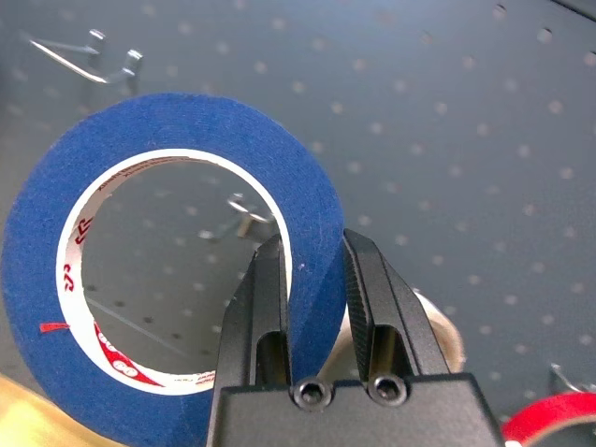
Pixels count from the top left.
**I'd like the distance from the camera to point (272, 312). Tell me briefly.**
Somewhere near 3.5 in.

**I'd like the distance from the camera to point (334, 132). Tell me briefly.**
Somewhere near 9.7 in.

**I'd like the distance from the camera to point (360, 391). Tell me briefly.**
Somewhere near 2.5 in.

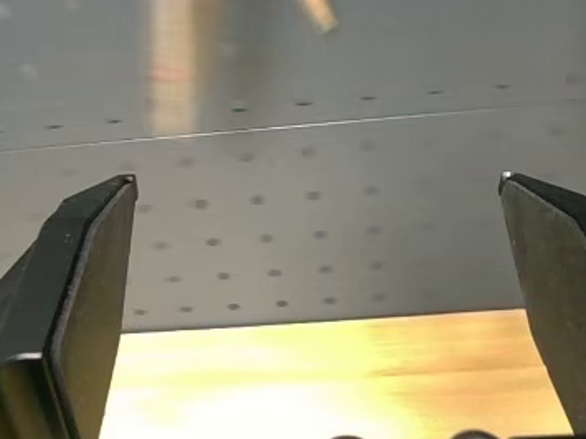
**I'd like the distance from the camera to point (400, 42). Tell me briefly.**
Somewhere near 8.8 in.

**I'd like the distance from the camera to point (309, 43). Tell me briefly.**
Somewhere near 8.9 in.

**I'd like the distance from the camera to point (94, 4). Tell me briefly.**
Somewhere near 8.5 in.

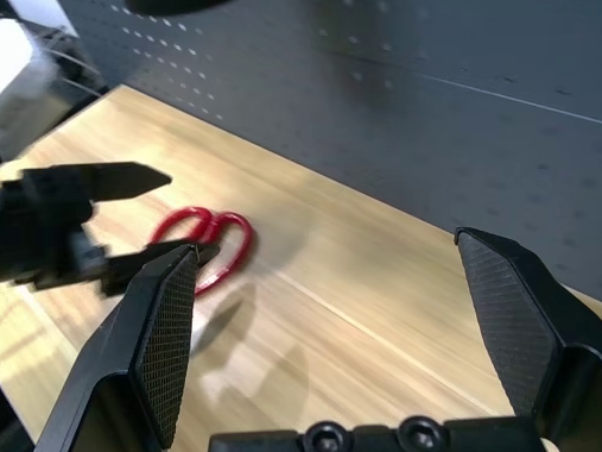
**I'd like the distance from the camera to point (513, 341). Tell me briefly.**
Somewhere near 3.8 in.

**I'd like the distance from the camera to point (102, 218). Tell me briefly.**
Somewhere near 17.6 in.

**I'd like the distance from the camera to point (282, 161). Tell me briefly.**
Somewhere near 17.6 in.

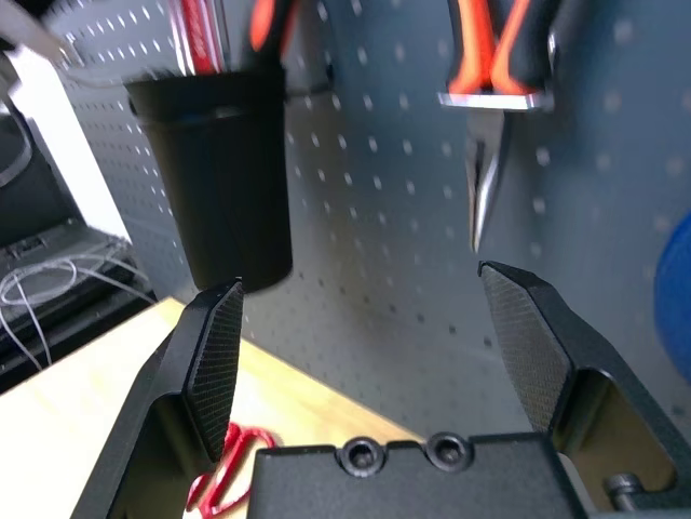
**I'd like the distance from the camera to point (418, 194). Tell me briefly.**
Somewhere near 10.4 in.

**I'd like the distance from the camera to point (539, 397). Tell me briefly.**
Somewhere near 3.6 in.

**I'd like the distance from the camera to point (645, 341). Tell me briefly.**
Somewhere near 8.5 in.

